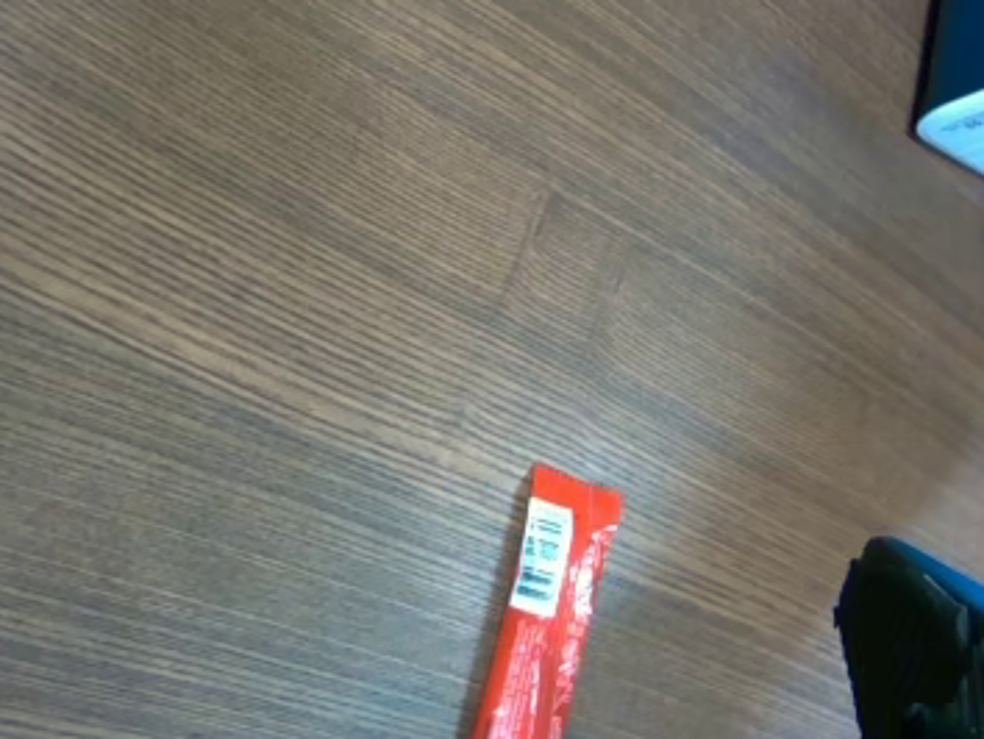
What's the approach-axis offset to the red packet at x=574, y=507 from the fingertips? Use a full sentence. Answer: Depth-wise, along the approach, the red packet at x=574, y=507 lies in front of the fingers by 152 mm.
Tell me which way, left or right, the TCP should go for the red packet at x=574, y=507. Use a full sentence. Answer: Relative to the gripper, the red packet at x=574, y=507 is on the right.
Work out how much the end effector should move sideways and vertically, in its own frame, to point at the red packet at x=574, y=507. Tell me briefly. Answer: The gripper should go 55 mm right and 119 mm down.
